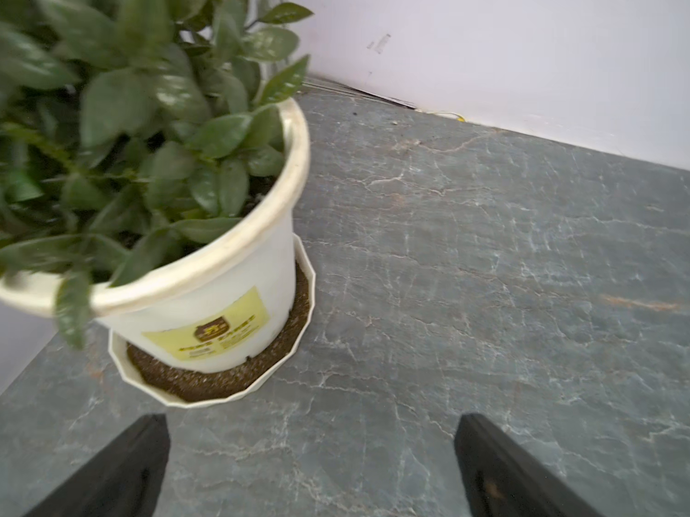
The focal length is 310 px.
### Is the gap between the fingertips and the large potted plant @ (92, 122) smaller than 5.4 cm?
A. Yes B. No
B. No

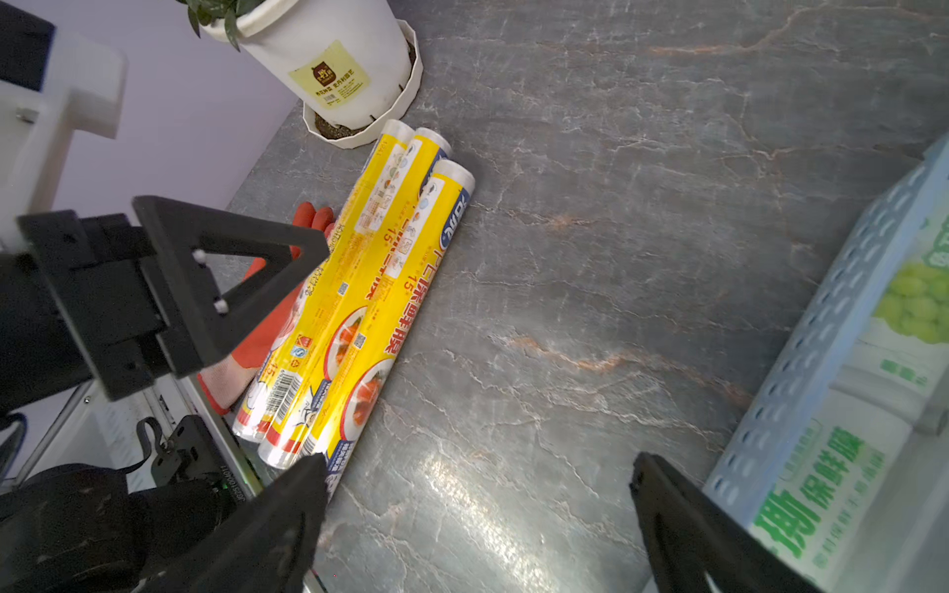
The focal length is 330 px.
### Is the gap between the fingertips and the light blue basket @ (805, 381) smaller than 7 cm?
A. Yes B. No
B. No

